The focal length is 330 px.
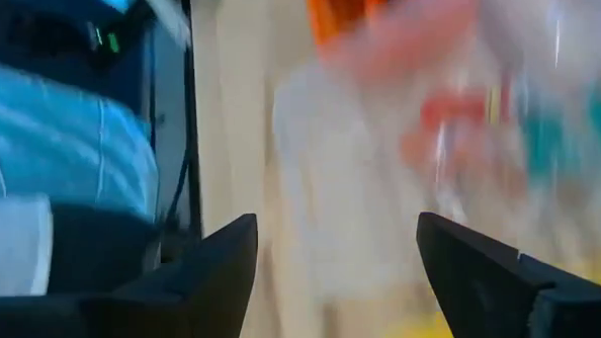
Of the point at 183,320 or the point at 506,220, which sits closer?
the point at 183,320

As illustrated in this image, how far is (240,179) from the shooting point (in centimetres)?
34.6

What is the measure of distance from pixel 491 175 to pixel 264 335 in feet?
0.729

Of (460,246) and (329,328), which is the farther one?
(329,328)

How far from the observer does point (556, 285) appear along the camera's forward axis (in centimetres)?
5.9

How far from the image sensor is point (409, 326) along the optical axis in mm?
214

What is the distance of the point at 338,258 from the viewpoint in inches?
10.12

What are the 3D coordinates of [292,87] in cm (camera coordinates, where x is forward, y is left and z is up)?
(32.7, 0.7, 8.1)

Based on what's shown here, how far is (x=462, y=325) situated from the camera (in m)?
0.080

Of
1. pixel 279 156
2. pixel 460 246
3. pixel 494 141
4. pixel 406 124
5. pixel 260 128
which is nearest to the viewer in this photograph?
pixel 460 246

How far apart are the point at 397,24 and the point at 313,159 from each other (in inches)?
5.07

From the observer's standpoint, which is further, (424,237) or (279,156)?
(279,156)

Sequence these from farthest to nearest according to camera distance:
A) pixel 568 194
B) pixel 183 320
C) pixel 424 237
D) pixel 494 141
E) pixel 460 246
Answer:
pixel 494 141
pixel 568 194
pixel 424 237
pixel 460 246
pixel 183 320

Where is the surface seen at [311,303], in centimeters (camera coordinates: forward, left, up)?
(26.4, -0.9, -10.8)

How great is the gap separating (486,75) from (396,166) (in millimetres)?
86

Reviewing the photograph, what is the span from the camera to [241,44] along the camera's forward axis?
39.6 centimetres

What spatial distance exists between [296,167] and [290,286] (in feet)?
0.342

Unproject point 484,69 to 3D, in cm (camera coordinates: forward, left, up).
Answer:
(21.9, -12.6, 6.8)

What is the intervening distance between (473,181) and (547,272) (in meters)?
0.158

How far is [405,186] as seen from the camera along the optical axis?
0.774 feet

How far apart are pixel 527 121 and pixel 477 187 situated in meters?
0.050

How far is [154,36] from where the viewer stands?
1.801 feet

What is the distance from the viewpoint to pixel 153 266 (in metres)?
0.310
